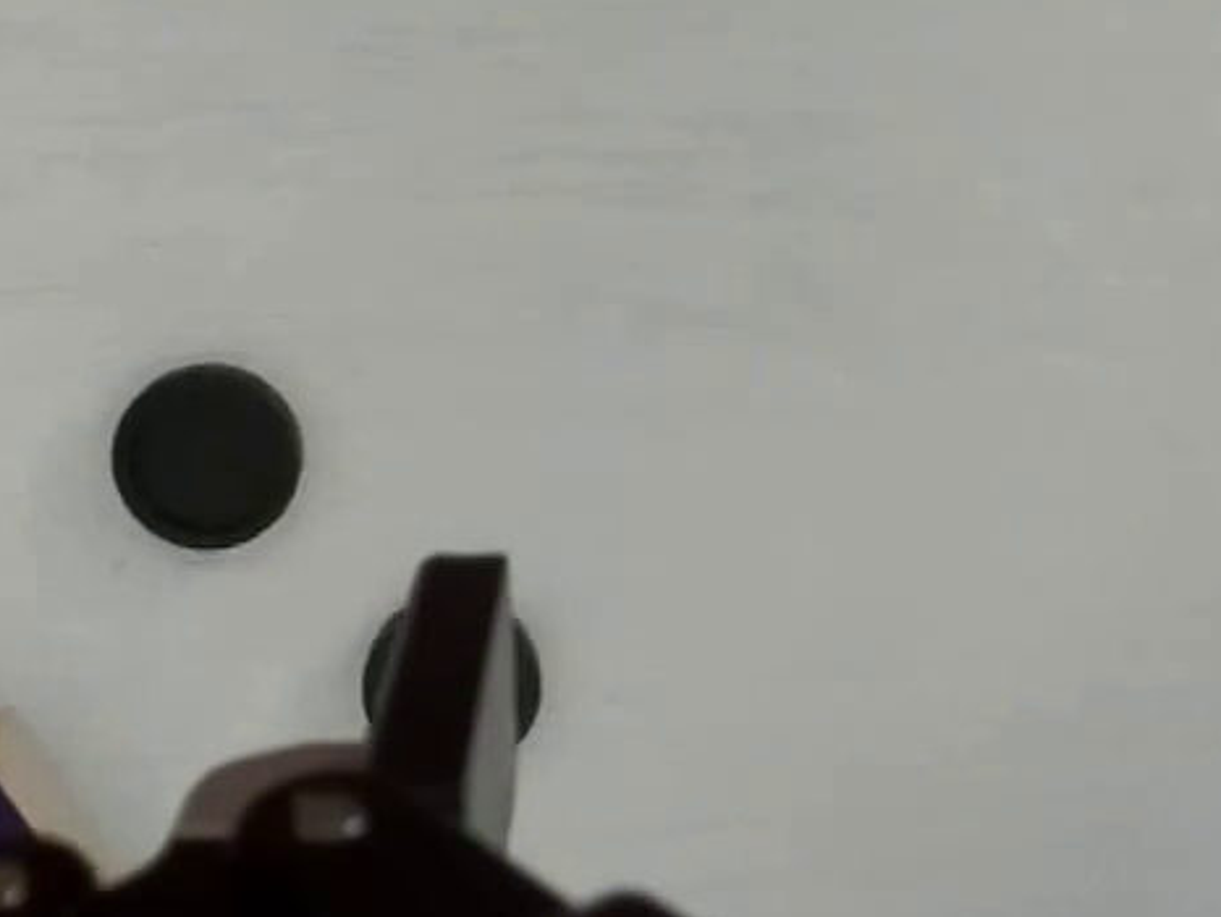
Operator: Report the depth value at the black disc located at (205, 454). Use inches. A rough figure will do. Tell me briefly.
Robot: Along the camera's viewing axis, the black disc located at (205, 454) is 13 inches out.
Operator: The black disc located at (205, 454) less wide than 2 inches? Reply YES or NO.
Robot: YES
